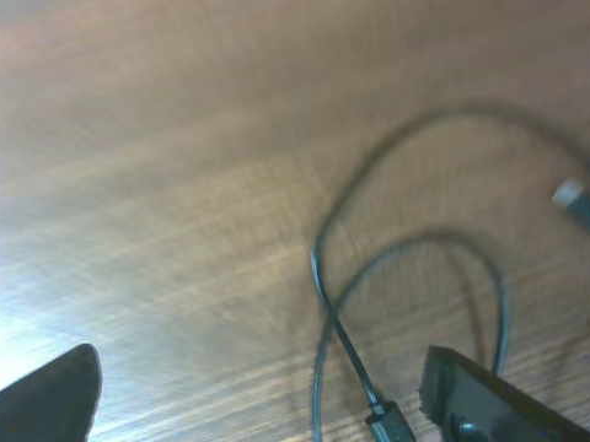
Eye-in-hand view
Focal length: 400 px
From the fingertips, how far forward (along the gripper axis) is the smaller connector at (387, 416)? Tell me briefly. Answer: 4.1 centimetres from the fingertips.
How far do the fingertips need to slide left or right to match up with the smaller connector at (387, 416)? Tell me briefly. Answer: It's 4.8 centimetres to the right.
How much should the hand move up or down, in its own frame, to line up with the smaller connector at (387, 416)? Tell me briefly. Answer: 6.8 centimetres down in the wrist view.
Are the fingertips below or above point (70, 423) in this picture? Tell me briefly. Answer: The fingertips appear above point (70, 423) in the picture.
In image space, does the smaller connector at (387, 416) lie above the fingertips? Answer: No.
